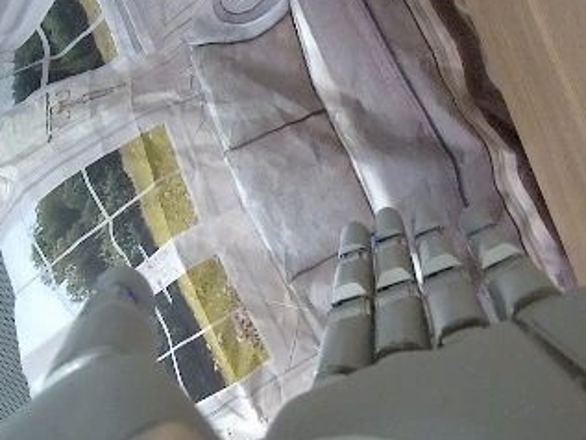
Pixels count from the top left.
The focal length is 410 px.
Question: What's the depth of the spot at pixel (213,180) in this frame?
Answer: Maybe 56.8 cm.

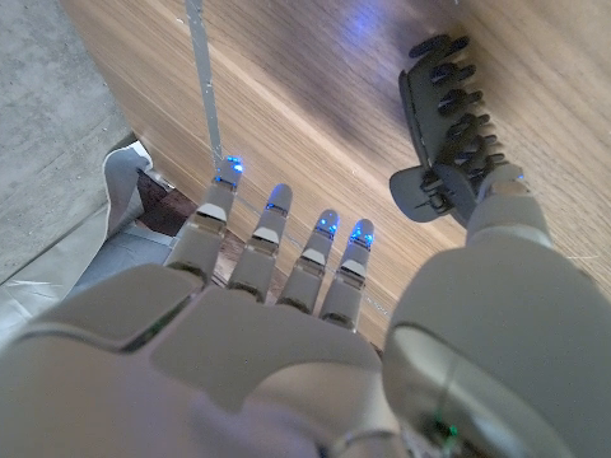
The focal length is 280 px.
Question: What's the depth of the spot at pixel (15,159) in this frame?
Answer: Maybe 43.2 cm.

